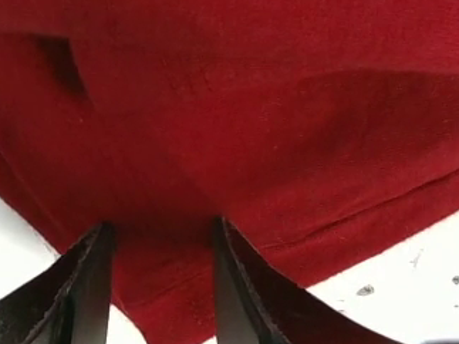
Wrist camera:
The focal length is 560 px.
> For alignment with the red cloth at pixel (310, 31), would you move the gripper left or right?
right
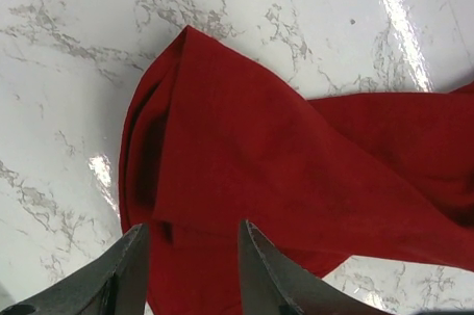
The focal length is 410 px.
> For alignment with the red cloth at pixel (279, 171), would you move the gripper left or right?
right
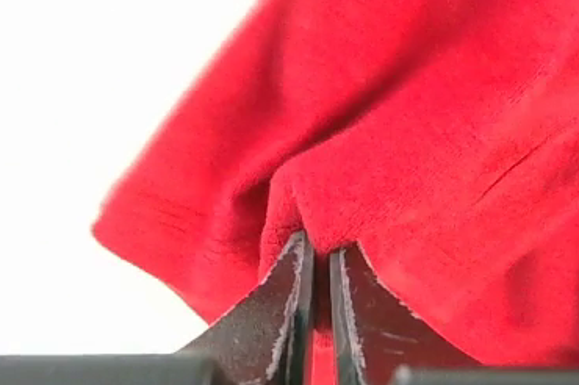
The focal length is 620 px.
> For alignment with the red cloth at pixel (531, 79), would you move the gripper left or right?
right
